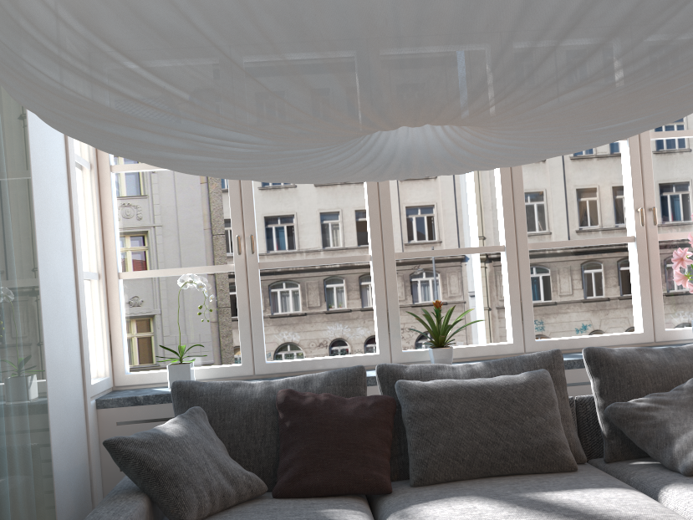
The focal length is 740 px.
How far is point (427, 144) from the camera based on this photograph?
151 centimetres

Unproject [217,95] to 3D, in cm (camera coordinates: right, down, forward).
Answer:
(-18, -22, 102)

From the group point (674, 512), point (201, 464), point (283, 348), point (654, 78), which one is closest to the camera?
point (654, 78)

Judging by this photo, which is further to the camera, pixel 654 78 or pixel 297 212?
pixel 297 212

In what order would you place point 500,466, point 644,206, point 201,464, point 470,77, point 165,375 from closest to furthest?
point 470,77 < point 201,464 < point 500,466 < point 165,375 < point 644,206

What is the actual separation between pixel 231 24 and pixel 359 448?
2.19m

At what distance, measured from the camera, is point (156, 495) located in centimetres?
251

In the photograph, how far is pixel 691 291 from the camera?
3681 mm

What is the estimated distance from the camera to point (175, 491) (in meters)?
2.50

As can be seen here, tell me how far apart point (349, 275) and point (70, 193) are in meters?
55.9

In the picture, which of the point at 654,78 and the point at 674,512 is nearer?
the point at 654,78

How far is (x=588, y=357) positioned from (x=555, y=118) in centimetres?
221

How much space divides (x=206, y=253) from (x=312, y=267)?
8650 millimetres

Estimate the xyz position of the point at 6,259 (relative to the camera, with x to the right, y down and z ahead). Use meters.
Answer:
(-1.10, 0.00, 2.39)

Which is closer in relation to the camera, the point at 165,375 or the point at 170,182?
the point at 165,375

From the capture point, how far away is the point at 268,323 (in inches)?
2360

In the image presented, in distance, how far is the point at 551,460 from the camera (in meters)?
2.83

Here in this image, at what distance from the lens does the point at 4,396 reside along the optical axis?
2274mm

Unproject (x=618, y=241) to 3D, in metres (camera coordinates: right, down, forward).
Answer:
(1.41, -0.10, 3.84)

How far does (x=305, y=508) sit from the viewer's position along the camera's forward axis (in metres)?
2.60

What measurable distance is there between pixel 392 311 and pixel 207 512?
4.93 ft

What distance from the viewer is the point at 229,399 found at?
302 cm

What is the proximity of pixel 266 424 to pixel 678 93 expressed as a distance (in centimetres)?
217
